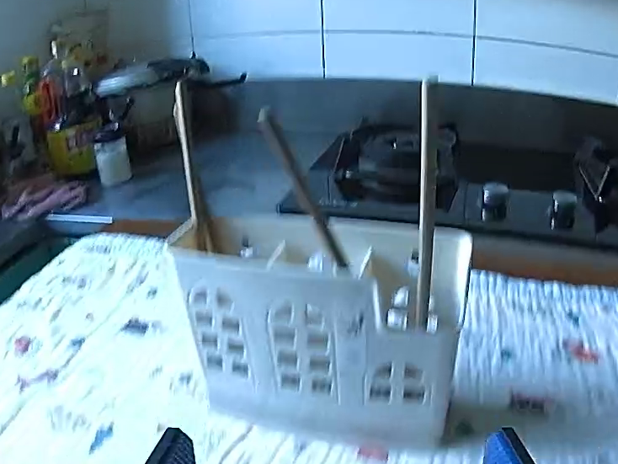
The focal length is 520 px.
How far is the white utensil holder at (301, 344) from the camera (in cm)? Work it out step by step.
Real span ≈ 18.3 cm
Edges: (186, 310), (457, 342)
Span in the image = √((457 − 186)² + (342 − 310)²) = 273 px
Depth = focal length × real span / span in the image = 520 × 18.3 / 273 = 34.9 cm
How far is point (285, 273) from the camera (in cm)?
29.9
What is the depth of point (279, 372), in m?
0.350
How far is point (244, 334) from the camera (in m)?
0.341
